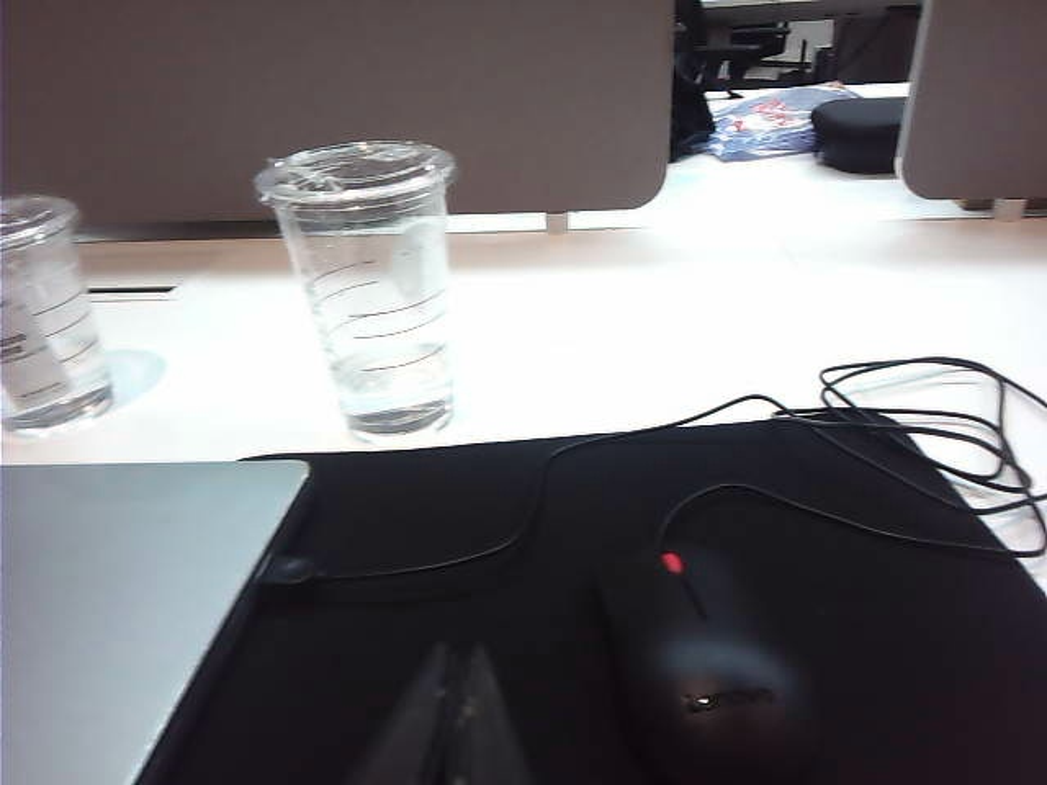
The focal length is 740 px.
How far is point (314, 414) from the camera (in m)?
0.448
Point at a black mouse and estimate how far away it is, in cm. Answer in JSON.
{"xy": [704, 671], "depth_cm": 23.1}
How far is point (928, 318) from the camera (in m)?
0.511
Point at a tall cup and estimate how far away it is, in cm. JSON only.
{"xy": [368, 295], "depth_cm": 36.2}
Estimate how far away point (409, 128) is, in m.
0.665
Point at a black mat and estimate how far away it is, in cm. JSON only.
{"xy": [851, 656], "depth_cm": 26.9}
